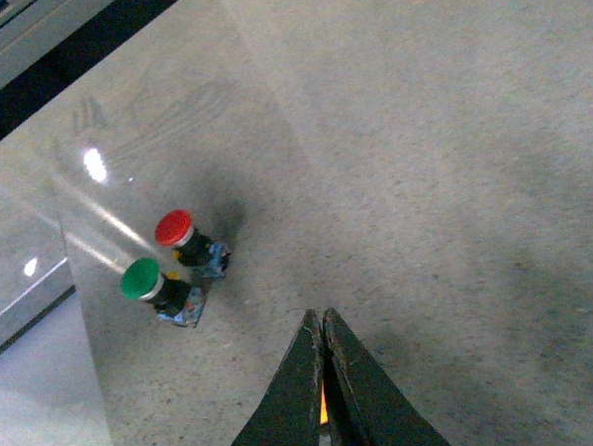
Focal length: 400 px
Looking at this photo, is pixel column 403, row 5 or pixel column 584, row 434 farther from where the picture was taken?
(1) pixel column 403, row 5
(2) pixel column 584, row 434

1

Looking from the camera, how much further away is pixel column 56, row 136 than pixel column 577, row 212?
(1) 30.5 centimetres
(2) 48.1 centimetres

2

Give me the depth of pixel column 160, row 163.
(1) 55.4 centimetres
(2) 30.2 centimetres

1

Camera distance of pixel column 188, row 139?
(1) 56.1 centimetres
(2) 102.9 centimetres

1

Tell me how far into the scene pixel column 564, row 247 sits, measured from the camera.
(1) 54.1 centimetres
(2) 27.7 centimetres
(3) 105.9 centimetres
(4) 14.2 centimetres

2

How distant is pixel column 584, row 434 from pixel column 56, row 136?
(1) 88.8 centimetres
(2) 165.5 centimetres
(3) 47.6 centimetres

1

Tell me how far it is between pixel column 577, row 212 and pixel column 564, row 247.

3.1 centimetres

